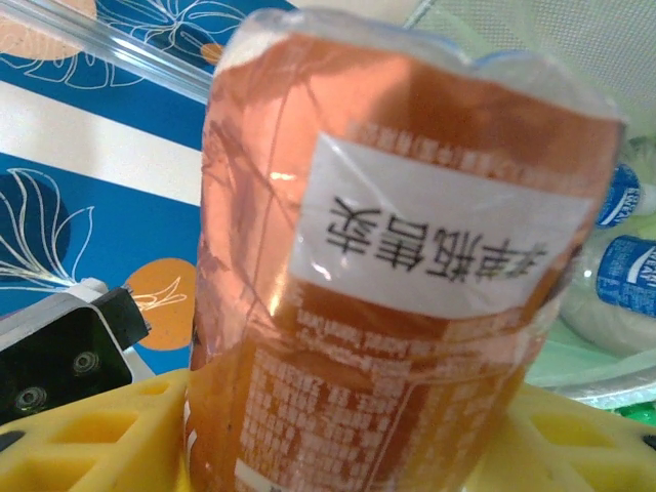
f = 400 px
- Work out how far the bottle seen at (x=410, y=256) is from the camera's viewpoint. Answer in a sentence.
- Looking through the camera, the bottle seen at (x=410, y=256) is about 2.0 inches away.
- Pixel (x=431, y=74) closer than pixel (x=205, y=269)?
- yes
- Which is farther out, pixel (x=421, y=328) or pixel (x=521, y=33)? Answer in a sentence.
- In terms of distance to the camera, between pixel (x=421, y=328) and pixel (x=521, y=33) the larger belongs to pixel (x=521, y=33).
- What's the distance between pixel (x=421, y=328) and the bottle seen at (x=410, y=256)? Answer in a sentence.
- The vector from pixel (x=421, y=328) to the bottle seen at (x=410, y=256) has a length of 0.4 inches.
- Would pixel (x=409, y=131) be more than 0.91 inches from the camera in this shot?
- yes
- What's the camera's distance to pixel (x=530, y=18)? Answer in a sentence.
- In this image, the depth of pixel (x=530, y=18) is roughly 10.6 inches.
